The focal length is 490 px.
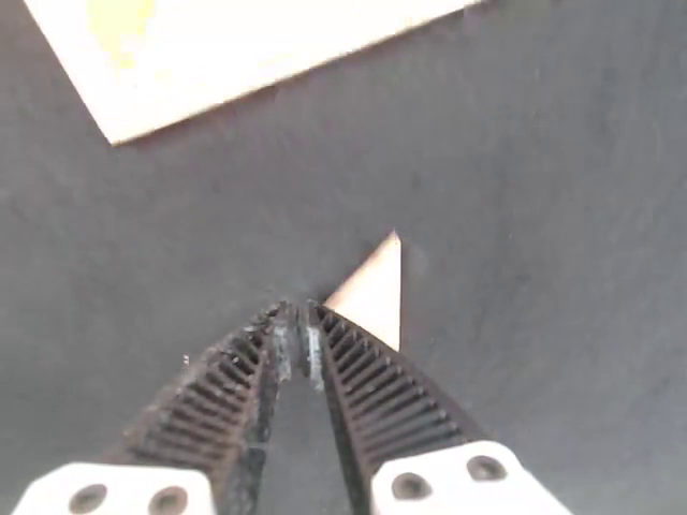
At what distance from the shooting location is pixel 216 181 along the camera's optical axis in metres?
0.121

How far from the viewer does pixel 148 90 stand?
107mm

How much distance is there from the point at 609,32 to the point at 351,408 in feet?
0.376

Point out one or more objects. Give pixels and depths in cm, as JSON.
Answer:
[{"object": "pale triangle", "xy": [375, 293], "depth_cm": 14.2}]

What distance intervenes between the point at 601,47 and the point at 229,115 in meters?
0.097

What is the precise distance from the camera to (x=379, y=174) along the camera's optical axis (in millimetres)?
129

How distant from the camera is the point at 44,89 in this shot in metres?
0.104

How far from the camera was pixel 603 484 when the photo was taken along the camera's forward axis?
0.729 feet

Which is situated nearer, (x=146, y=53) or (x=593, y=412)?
(x=146, y=53)

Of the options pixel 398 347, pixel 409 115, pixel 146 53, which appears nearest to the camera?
pixel 146 53

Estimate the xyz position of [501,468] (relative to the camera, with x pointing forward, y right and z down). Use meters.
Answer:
(0.076, 0.026, 0.034)

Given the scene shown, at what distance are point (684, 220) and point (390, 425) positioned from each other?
13.5 centimetres

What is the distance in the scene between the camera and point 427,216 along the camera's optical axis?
13.8 centimetres

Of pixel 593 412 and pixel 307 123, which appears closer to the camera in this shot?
pixel 307 123

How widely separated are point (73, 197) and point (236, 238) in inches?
1.53

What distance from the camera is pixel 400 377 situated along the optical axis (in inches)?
3.84

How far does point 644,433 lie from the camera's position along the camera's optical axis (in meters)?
0.211

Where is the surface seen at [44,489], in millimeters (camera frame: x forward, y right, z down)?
(70, -42, 34)
